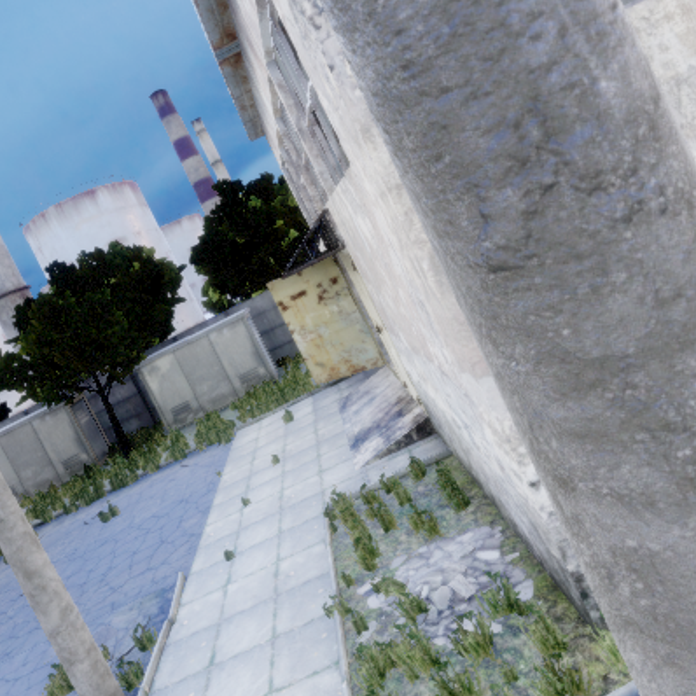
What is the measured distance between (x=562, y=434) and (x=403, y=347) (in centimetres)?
961

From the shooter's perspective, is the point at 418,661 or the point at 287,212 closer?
the point at 418,661

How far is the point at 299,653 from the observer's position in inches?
306

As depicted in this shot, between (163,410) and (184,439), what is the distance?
3.58 meters

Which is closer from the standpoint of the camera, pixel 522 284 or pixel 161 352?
pixel 522 284

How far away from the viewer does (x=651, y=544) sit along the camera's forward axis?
0.88 meters

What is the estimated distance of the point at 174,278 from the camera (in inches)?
1215

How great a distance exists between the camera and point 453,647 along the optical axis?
681cm

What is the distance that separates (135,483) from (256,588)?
11.5 metres

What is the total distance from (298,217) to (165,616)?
22.5 metres

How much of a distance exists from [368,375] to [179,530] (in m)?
8.22

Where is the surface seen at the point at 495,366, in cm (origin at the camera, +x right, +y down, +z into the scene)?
(23, 2, 95)

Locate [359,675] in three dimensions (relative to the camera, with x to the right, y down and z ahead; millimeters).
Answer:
(73, 3796, 6985)

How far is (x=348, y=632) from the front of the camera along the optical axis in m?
7.76

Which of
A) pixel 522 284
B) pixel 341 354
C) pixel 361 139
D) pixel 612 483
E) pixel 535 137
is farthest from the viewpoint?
pixel 341 354

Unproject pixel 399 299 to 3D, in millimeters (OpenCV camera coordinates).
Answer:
(671, -700, 7885)

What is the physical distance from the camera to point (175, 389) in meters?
24.5

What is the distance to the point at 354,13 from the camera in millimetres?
788

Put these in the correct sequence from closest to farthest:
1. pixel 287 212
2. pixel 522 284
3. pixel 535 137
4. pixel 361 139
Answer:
pixel 535 137 → pixel 522 284 → pixel 361 139 → pixel 287 212

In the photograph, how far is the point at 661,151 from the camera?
0.76 m

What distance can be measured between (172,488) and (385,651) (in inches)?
463

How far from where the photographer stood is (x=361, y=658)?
6961 mm

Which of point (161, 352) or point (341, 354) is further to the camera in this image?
point (161, 352)
